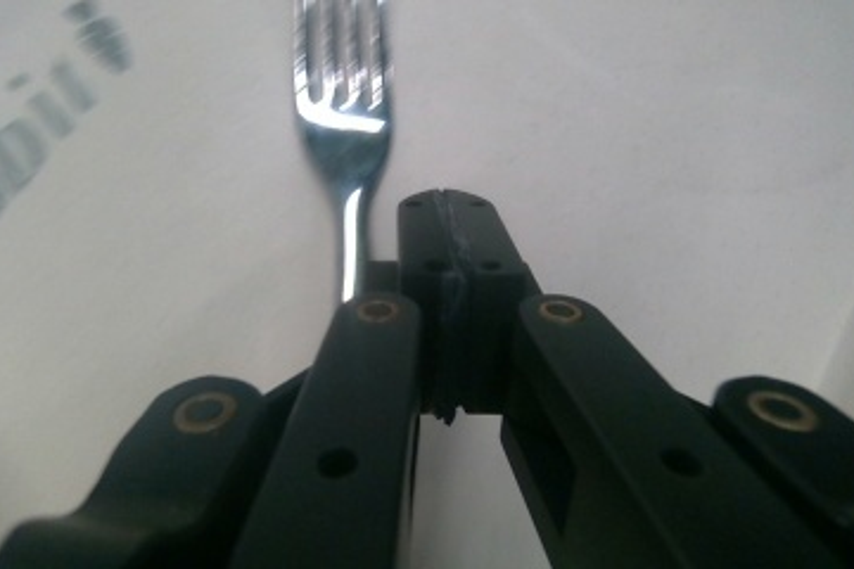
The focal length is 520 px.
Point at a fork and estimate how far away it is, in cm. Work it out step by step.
Location: (340, 60)
Edge pixels: (309, 150), (387, 150)
Size in pixels = 387 − 309 = 78 px
Physical size ≈ 1.9 cm
Distance from the camera = focal length × physical size ÷ size in pixels = 520 × 1.9 ÷ 78 = 12.7 cm
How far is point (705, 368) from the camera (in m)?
0.138
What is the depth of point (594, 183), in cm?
13.8
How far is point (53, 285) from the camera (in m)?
0.116
